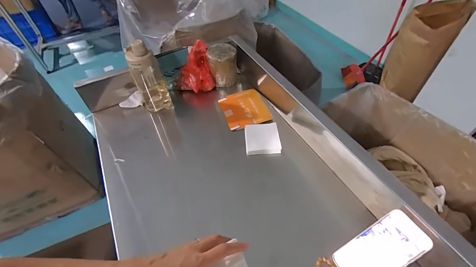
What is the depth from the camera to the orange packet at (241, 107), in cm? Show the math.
Edge pixels: (224, 115), (264, 103)
Real size across the view ≈ 12.9 cm
Size in pixels = √((264 - 224)² + (115 - 103)²) = 42 px
Focal length ≈ 240 px
Depth = focal length · real size / size in pixels = 240 · 12.9 / 42 = 73.7 cm
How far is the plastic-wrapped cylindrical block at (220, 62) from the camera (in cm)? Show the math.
Edge pixels: (222, 43), (222, 87)
Real size across the view ≈ 15.0 cm
Size in pixels = 87 - 43 = 44 px
Depth = focal length · real size / size in pixels = 240 · 15.0 / 44 = 81.8 cm
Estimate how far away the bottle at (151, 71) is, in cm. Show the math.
Edge pixels: (133, 41), (161, 110)
Real size across the view ≈ 21.6 cm
Size in pixels = √((161 - 133)² + (110 - 41)²) = 74 px
Depth = focal length · real size / size in pixels = 240 · 21.6 / 74 = 70.1 cm
